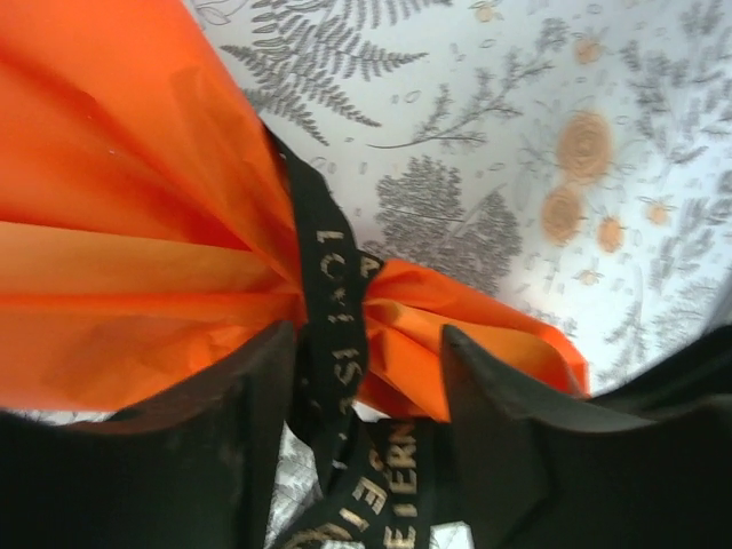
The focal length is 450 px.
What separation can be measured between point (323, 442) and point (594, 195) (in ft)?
0.698

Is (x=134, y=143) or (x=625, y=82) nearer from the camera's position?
(x=134, y=143)

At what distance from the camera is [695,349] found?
0.164 m

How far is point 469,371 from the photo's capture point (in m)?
0.105

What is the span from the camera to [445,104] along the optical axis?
0.227m

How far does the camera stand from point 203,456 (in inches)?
2.79

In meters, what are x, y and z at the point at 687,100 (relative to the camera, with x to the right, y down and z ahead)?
(0.201, -0.108, 0.273)

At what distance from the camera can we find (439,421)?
0.178 metres

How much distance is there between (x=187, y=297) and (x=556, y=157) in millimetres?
208

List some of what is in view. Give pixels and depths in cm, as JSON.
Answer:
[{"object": "black lettered ribbon", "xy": [334, 300], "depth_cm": 15.7}]

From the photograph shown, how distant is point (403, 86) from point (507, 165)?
0.232ft

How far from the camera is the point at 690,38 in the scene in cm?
26.8

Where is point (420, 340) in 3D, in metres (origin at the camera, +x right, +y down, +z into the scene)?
(0.024, 0.027, 0.185)

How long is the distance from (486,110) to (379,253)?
0.311 feet

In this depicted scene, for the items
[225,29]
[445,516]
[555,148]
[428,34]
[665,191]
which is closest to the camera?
[445,516]

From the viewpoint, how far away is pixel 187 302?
15.5 cm

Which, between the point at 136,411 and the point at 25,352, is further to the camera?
the point at 25,352

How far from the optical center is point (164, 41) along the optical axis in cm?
13.7
